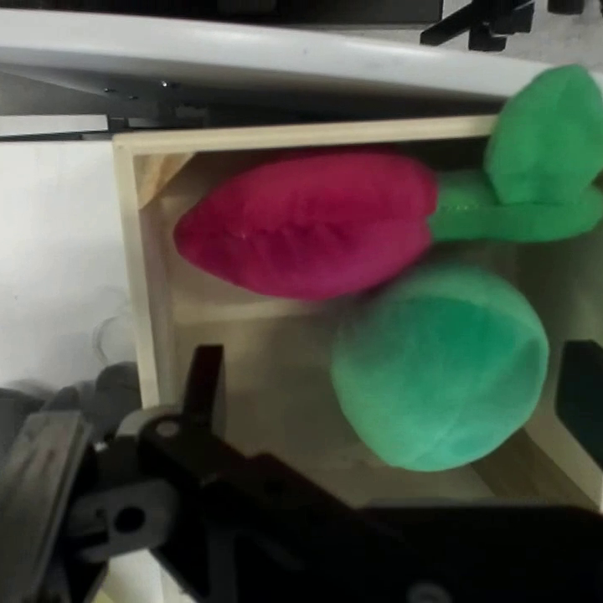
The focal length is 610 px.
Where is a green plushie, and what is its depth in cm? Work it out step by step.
Location: (439, 363)
Edges: (355, 429), (529, 305)
Apparent span = sqrt((529 - 355)^2 + (429 - 305)^2) = 214 px
Physical span: about 6.2 cm
Distance from the camera = focal length * physical span / apparent span = 610 * 6.2 / 214 = 17.7 cm
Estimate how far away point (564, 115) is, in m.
0.140
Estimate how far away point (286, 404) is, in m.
0.235
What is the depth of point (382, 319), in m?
0.179
